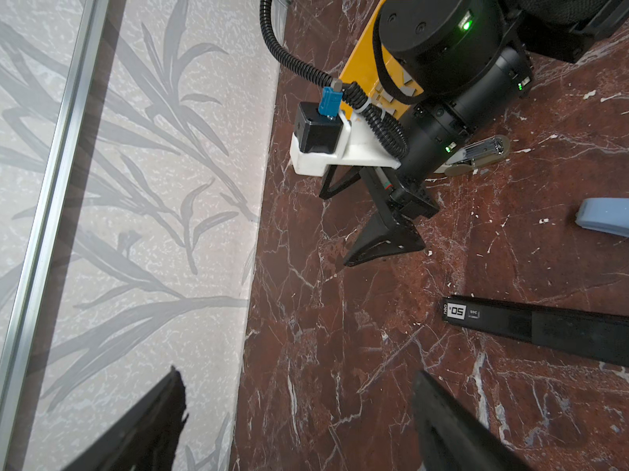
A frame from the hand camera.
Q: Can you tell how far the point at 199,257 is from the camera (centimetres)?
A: 59.1 centimetres.
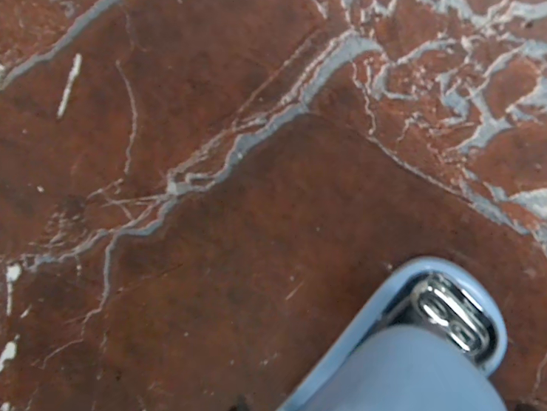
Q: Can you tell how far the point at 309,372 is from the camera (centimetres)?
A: 12.5 centimetres.
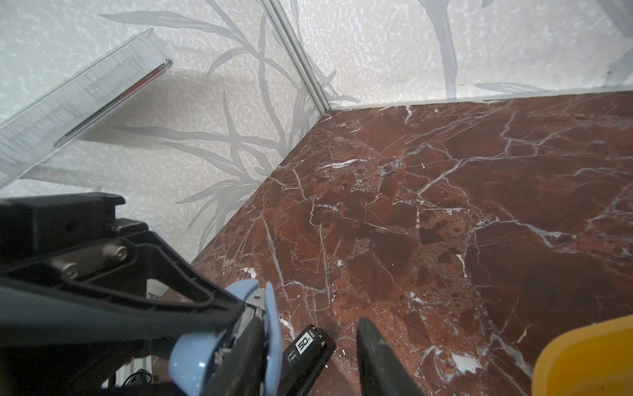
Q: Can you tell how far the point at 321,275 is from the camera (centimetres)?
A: 34.3 centimetres.
